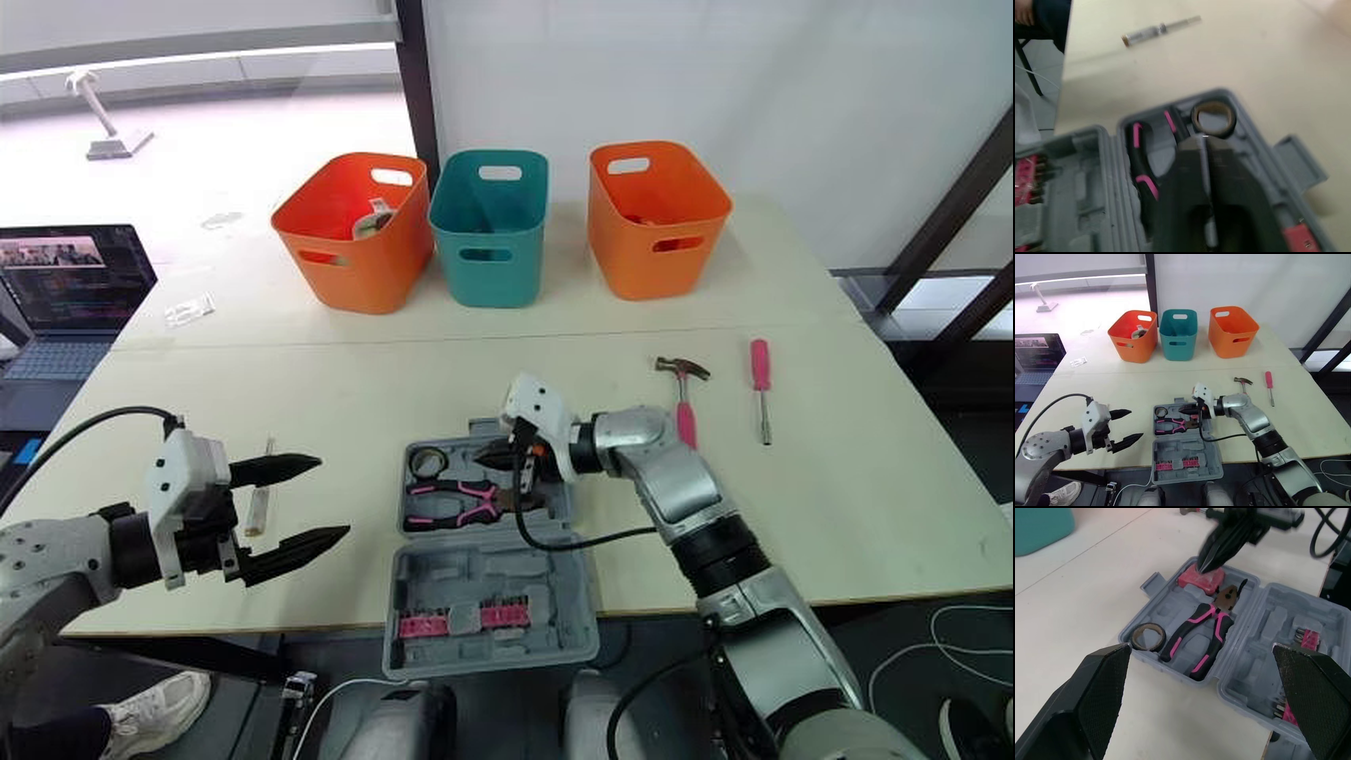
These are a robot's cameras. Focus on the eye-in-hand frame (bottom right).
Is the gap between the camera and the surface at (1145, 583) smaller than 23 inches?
yes

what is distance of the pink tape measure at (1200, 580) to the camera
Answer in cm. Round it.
Its depth is about 31 centimetres.

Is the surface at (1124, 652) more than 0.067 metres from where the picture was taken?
yes

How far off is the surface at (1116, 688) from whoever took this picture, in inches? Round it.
3 inches.

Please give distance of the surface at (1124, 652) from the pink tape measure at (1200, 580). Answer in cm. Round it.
Best guess: 24 centimetres.

